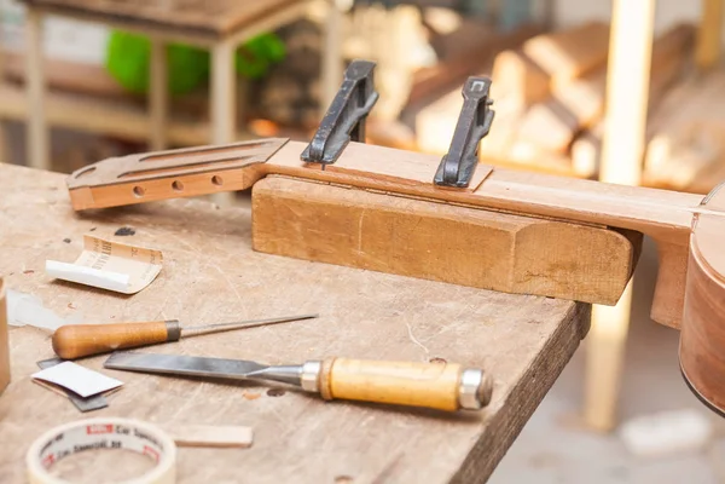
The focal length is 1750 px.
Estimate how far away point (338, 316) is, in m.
1.233
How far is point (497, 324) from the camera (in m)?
1.221
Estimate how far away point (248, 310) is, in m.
1.239
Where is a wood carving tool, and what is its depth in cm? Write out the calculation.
Location: (336, 376)
Edge pixels: (108, 362), (492, 391)
Size in pixels = √((492 − 108)² + (391 − 362)²) = 385 px
True size ≈ 24.5 cm
Distance from the camera = focal length × true size / size in pixels = 1750 × 24.5 / 385 = 111.4 cm
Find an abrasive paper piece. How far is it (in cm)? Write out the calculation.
Location: (110, 266)
Edge pixels: (46, 265), (160, 266)
Size in pixels = √((160 − 46)² + (266 − 265)²) = 114 px
True size ≈ 8.4 cm
Distance from the camera = focal length × true size / size in pixels = 1750 × 8.4 / 114 = 128.9 cm
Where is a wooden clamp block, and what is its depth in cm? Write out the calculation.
Location: (441, 242)
Edge pixels: (253, 213), (633, 268)
Size in pixels = √((633 − 253)² + (268 − 213)²) = 384 px
True size ≈ 27.9 cm
Distance from the camera = focal length × true size / size in pixels = 1750 × 27.9 / 384 = 127.1 cm
